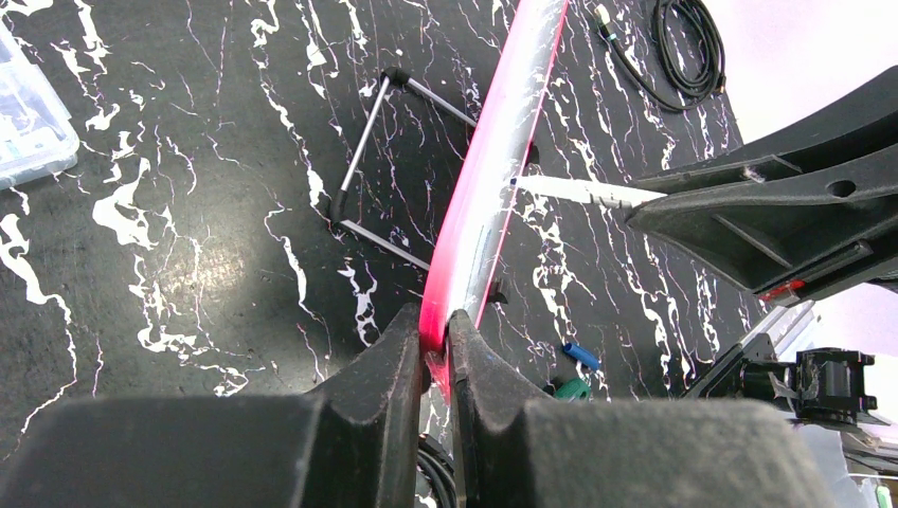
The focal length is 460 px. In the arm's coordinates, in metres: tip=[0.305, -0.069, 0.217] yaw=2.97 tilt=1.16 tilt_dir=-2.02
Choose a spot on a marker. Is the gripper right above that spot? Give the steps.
Marker: at (573, 191)
Spot straight below the gripper: (282, 332)
Gap right in the picture ≈ 0.077 m
Gap up in the picture ≈ 0.058 m
Picture right, in the arm's axes = (cos(yaw), sin(yaw)) = (cos(2.97), sin(2.97)) = (-0.985, 0.171)
Picture up, in the arm's axes = (-sin(yaw), cos(yaw)) = (-0.171, -0.985)
Move = gap right * picture right + gap up * picture up = 0.077 * (-0.985, 0.171) + 0.058 * (-0.171, -0.985) = (-0.086, -0.044) m
Target = tip + move = (0.305, -0.069) + (-0.086, -0.044) = (0.219, -0.113) m
Length of the move = sqrt((-0.086)^2 + (-0.044)^2) = 0.097 m
Lined up (within 0.02 m)? 0.097 >= 0.02, so no
